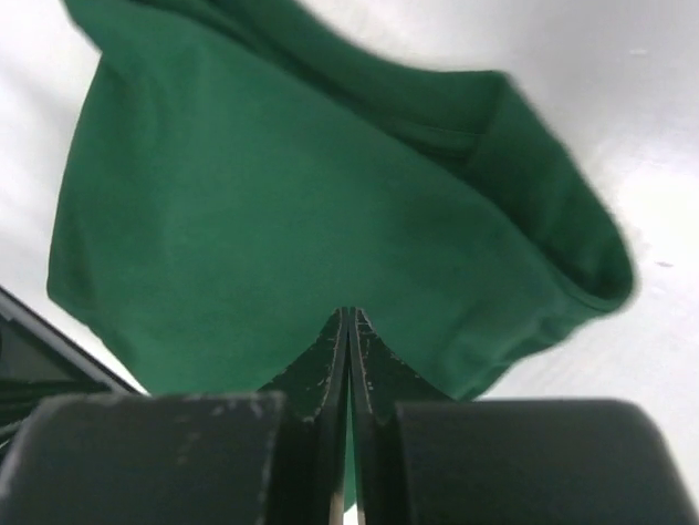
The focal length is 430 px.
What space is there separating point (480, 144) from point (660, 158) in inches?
2.43

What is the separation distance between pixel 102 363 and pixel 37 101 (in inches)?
7.29

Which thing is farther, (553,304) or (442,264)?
(442,264)

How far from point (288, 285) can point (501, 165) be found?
0.350 ft

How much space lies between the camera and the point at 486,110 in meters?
0.163

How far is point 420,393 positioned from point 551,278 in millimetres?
101

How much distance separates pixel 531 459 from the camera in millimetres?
30

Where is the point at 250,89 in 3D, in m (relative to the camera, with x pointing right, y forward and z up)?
(-0.039, 0.169, 0.068)

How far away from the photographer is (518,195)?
0.541 ft

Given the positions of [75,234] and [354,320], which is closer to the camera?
[354,320]

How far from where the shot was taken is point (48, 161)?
0.891ft

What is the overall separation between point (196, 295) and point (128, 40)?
0.116m

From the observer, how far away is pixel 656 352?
17.2 centimetres

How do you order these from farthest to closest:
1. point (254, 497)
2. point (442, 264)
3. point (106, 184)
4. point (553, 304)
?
point (106, 184) > point (442, 264) > point (553, 304) > point (254, 497)

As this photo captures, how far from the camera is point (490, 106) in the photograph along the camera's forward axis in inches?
6.38

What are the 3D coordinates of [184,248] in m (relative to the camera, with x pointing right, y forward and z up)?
(-0.081, 0.212, 0.007)

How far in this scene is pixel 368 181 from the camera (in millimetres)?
176

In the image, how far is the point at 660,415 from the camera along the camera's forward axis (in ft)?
0.589

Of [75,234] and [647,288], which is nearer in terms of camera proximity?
[647,288]

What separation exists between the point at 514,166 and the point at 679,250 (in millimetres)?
68

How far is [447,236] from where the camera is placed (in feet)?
0.575

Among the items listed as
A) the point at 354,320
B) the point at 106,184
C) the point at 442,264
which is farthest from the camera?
the point at 106,184

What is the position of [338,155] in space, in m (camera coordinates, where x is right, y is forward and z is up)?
(-0.004, 0.174, 0.043)
